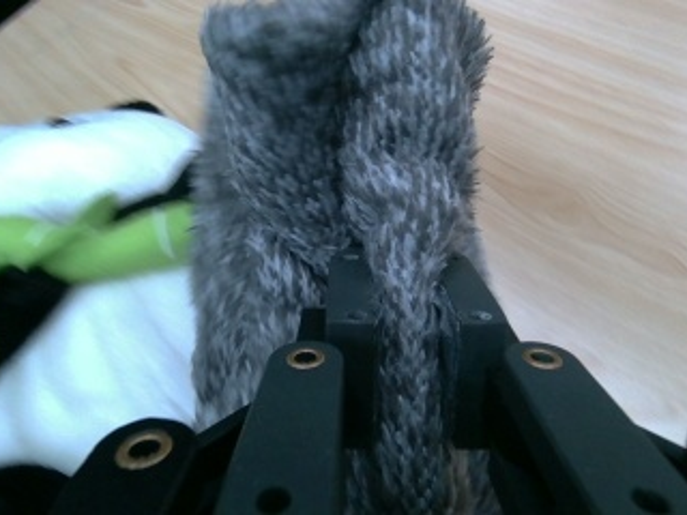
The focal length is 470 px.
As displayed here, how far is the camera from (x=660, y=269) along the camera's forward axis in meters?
0.202

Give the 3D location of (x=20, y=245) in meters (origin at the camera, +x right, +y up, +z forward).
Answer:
(-0.104, 0.004, 0.152)

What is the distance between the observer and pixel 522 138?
0.817 ft

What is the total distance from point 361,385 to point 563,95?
0.242 m

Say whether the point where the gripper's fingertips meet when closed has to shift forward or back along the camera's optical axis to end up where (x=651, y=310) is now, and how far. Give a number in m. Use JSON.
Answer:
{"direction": "forward", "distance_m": 0.084}

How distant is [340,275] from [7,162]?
0.513 feet

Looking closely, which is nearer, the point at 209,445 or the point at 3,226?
the point at 209,445

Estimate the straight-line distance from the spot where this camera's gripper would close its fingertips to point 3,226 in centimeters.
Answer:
13.4

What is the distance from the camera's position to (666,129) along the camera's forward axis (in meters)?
0.231

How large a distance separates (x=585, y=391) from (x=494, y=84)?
245 mm

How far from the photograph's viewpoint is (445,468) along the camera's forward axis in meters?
0.080

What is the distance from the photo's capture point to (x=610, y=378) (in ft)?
0.618

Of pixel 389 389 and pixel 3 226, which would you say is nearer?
pixel 389 389

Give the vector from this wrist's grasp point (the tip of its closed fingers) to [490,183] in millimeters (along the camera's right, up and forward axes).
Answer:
(65, 45, 130)

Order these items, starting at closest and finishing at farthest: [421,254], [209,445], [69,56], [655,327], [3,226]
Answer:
1. [209,445]
2. [421,254]
3. [3,226]
4. [655,327]
5. [69,56]

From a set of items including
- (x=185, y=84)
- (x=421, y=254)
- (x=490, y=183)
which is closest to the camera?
(x=421, y=254)

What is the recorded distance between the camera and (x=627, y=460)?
0.051m

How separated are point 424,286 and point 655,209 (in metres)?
0.187

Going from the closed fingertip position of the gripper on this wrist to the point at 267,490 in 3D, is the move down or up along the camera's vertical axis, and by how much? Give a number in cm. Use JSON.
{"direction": "down", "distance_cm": 1.8}

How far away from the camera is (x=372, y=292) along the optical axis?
0.085m

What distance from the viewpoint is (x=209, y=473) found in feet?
0.206

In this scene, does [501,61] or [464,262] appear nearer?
[464,262]

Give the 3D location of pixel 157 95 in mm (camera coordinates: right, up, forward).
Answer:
(-134, 118, 341)

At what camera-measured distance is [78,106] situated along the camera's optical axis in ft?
1.178

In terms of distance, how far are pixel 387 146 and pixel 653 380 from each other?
16.5cm

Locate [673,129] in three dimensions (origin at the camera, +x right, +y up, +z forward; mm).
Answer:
(167, 65, 230)
